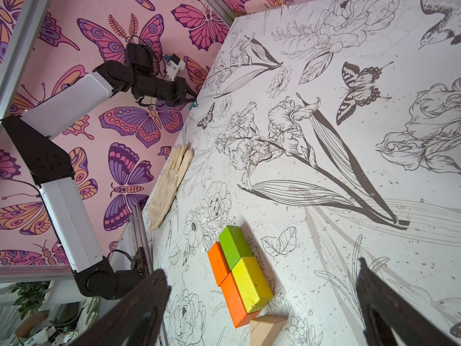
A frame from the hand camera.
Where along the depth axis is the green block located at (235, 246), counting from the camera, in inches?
12.0 in
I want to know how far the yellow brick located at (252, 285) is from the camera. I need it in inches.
10.4 in
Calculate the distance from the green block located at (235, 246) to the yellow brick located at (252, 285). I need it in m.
0.061 m
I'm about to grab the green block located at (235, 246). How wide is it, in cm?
4.0 cm
